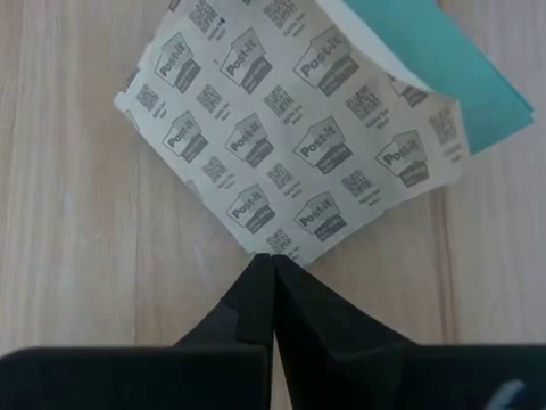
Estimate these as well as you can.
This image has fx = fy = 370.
Estimate the true distance between the spot at (287, 32) and the spot at (74, 212). A rough figure will do.
Answer:
9 centimetres
What's the range from the camera to the spot at (129, 141)? A rough figure will do.
Answer:
12 centimetres
Judge whether the spot at (175, 325) lies more than 20 centimetres away from the camera. Yes or no?
Answer:
no
How far is the spot at (110, 147) from me, looking through this camera? A rough figure will do.
Answer:
12 centimetres
